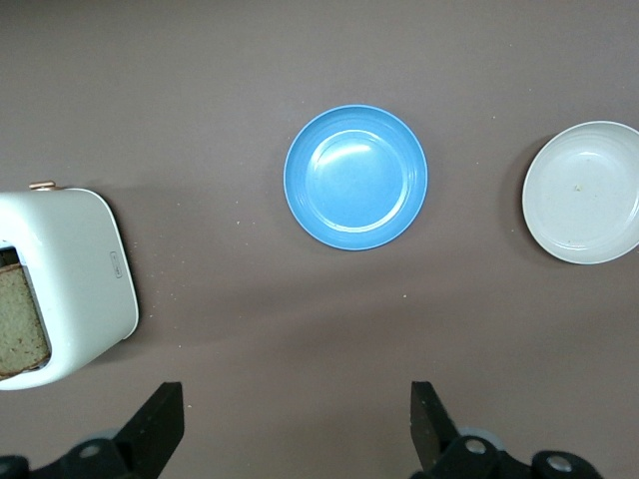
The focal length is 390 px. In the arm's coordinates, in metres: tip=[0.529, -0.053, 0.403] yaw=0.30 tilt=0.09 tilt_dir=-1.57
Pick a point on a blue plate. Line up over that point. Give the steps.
Blue plate: pixel (355, 170)
Where the gripper would land: (322, 240)
Gap right in the picture ≈ 0.049 m
Gap up in the picture ≈ 0.098 m
Picture right, in the arm's axes = (cos(yaw), sin(yaw)) = (cos(0.30), sin(0.30)) = (0.955, 0.296)
Picture up, in the arm's axes = (-sin(yaw), cos(yaw)) = (-0.296, 0.955)
Move = gap right × picture right + gap up × picture up = 0.049 × (0.955, 0.296) + 0.098 × (-0.296, 0.955) = (0.018, 0.108) m
New position = tip + move = (0.529, -0.053) + (0.018, 0.108) = (0.547, 0.055) m
Distance to move = √(0.018² + 0.108²) = 0.109 m
Lined up to begin with (within 0.02 m)? 0.109 ≥ 0.02, so no
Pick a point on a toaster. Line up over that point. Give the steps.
Toaster: pixel (61, 230)
Where the gripper would land: (322, 240)
Gap right in the picture ≈ -0.298 m
Gap up in the picture ≈ 0.036 m
Picture right, in the arm's axes = (cos(yaw), sin(yaw)) = (cos(0.30), sin(0.30)) = (0.955, 0.296)
Picture up, in the arm's axes = (-sin(yaw), cos(yaw)) = (-0.296, 0.955)
Move = gap right × picture right + gap up × picture up = -0.298 × (0.955, 0.296) + 0.036 × (-0.296, 0.955) = (-0.295, -0.054) m
New position = tip + move = (0.529, -0.053) + (-0.295, -0.054) = (0.234, -0.107) m
Distance to move = √((-0.295)² + (-0.054)²) = 0.300 m
Lined up to begin with (within 0.02 m)? 0.300 ≥ 0.02, so no
